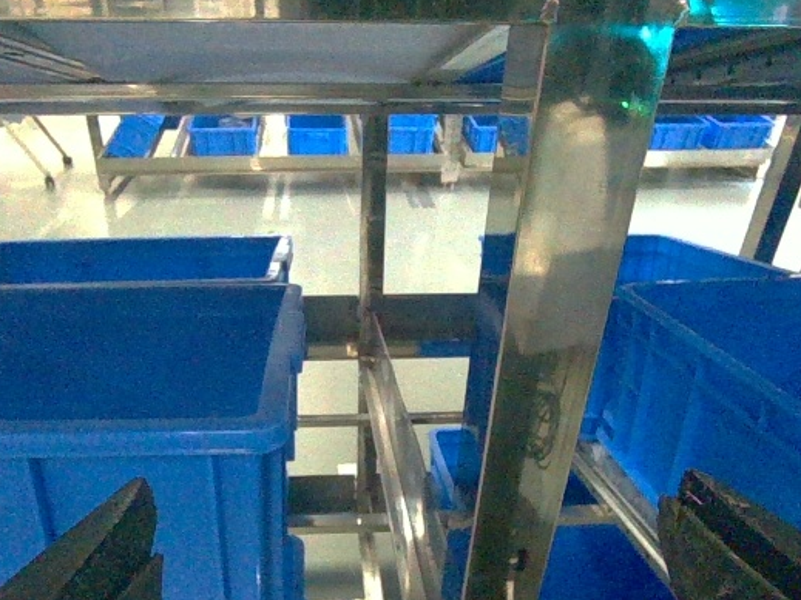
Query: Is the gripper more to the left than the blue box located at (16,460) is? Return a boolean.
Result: False
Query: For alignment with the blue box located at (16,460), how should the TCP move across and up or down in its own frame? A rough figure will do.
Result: Left: 0.19 metres, down: 0.16 metres.
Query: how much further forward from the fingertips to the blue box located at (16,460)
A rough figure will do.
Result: 0.18 metres.
